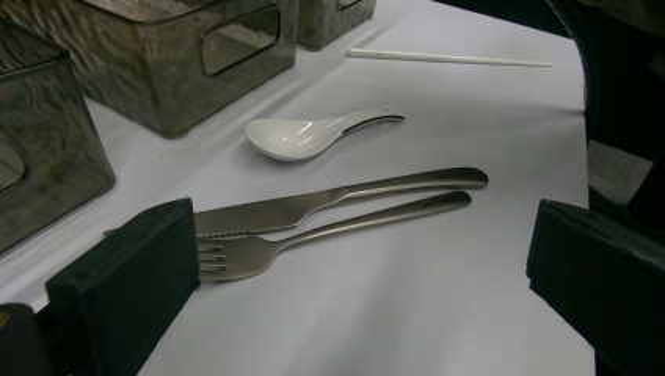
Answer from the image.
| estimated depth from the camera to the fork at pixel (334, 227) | 7.6 in |
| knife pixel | (337, 199) |
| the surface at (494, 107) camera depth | 12.4 in |
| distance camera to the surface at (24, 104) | 5.5 in |
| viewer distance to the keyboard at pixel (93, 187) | Not in frame |
